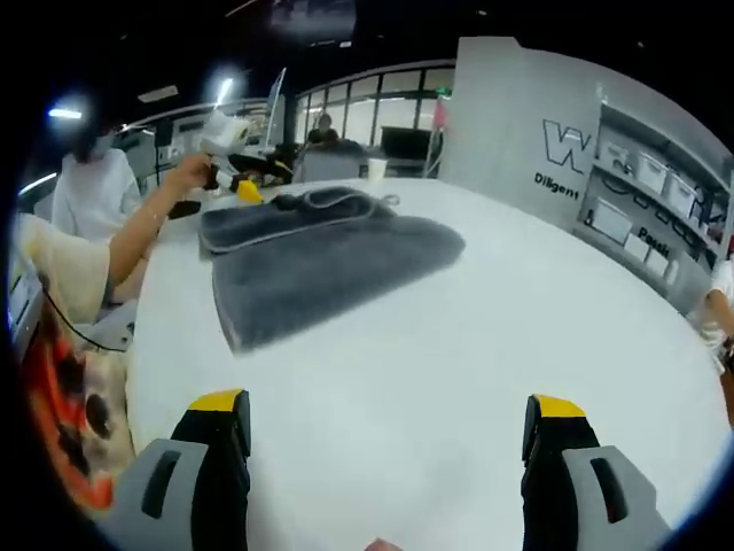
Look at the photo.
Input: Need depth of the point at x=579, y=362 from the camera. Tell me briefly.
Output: The distance between the lens and the point at x=579, y=362 is 0.191 metres.
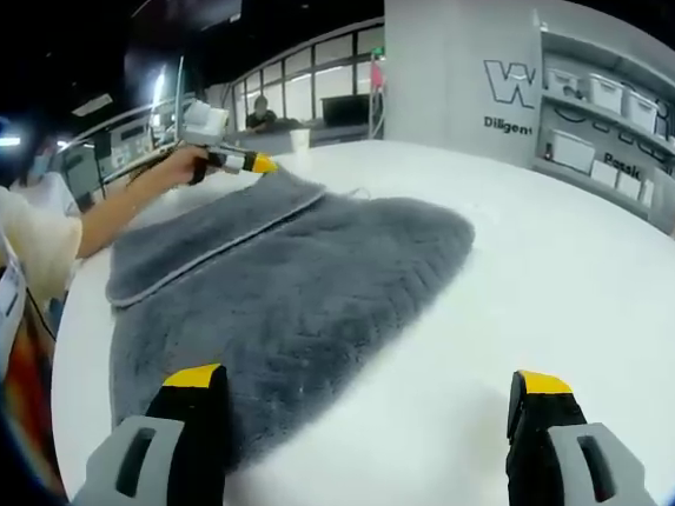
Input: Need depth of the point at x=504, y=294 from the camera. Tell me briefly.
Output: The distance between the lens and the point at x=504, y=294 is 0.169 metres.
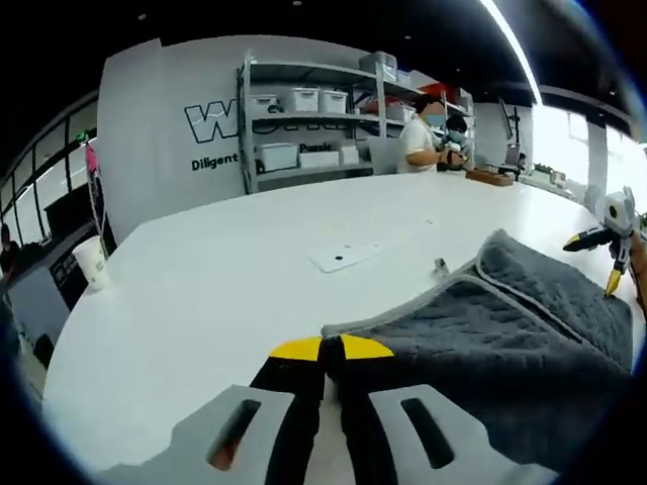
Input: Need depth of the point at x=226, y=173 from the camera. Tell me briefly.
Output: The distance between the lens and the point at x=226, y=173 is 2.103 metres.
